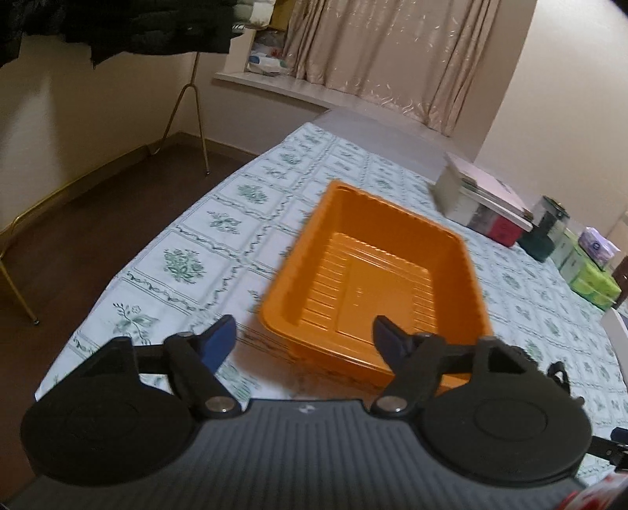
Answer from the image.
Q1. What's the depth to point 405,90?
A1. 180.5 cm

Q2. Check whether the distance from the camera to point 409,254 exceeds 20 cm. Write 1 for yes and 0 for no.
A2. 1

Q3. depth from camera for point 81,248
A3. 84.0 cm

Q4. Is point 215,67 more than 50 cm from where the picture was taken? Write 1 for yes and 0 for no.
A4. 1

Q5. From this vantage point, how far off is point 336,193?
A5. 37.8 cm

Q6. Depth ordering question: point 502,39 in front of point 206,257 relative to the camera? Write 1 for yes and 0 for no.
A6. 0

